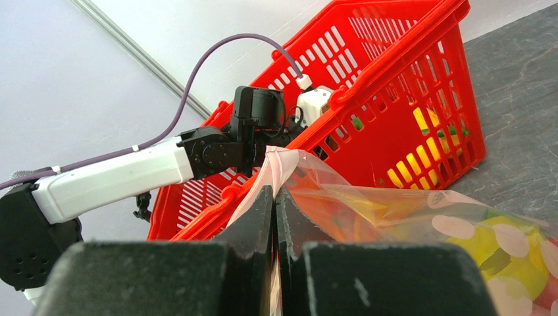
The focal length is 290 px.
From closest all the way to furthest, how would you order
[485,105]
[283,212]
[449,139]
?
[283,212] → [449,139] → [485,105]

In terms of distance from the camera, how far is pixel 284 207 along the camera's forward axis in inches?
4.31

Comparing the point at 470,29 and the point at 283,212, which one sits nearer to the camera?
the point at 283,212

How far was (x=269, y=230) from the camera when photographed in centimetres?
9.1

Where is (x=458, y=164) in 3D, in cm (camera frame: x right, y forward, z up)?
(23.8, 37.1, -0.7)

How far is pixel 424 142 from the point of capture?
1.101 ft

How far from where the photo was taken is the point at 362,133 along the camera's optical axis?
302 millimetres

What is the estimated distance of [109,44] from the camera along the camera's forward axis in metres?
0.893

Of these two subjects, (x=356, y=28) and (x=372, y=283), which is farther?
(x=356, y=28)

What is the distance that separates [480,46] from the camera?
53.8 cm

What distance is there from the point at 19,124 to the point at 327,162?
0.805 metres

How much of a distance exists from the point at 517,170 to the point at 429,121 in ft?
0.475

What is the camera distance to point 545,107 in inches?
14.95

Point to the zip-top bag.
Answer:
(408, 210)

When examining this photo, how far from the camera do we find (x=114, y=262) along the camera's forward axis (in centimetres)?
3.3

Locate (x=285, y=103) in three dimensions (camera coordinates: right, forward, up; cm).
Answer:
(1.6, 56.3, 10.9)

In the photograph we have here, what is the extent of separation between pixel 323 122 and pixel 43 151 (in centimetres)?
78.6

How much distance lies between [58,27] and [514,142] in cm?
109.6
